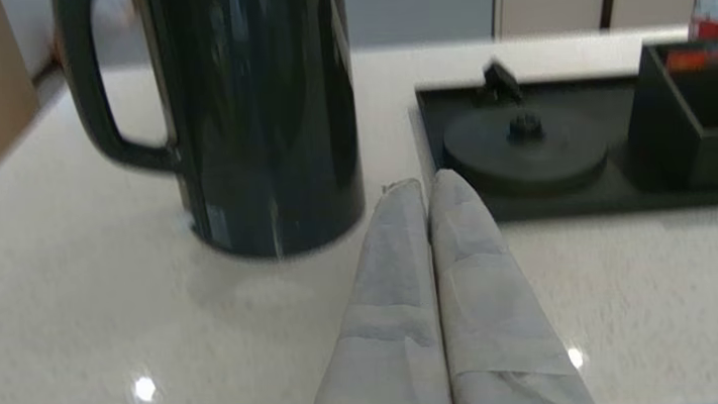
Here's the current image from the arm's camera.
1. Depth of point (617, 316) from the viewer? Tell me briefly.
I'd say 42.4 centimetres.
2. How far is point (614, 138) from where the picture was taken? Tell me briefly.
Estimated at 61.9 centimetres.
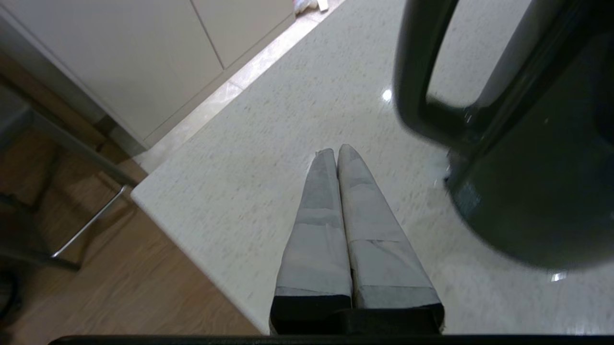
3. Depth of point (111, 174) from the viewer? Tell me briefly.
I'd say 113.5 centimetres.
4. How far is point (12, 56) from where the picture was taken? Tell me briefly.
Estimated at 110.3 centimetres.
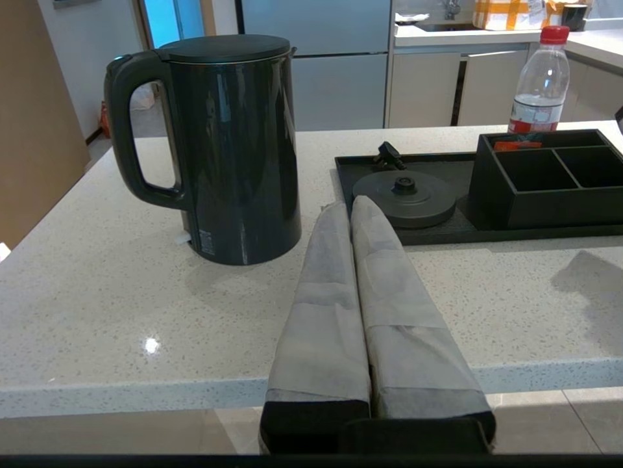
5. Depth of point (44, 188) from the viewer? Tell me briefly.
I'd say 254.4 centimetres.
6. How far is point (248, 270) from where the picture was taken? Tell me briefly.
Estimated at 49.1 centimetres.
